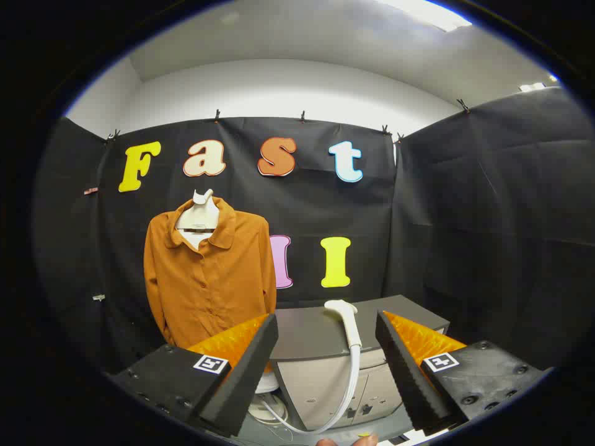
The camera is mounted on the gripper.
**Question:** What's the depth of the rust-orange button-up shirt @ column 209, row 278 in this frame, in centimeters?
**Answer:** 54.5

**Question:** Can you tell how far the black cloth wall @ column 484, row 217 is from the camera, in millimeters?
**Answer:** 569

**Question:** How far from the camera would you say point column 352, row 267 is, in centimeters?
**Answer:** 109.9

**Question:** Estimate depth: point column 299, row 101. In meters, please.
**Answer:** 1.093

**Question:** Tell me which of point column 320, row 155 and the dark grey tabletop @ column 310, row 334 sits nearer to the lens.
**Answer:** dark grey tabletop @ column 310, row 334

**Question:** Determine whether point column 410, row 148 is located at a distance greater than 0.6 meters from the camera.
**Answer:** Yes

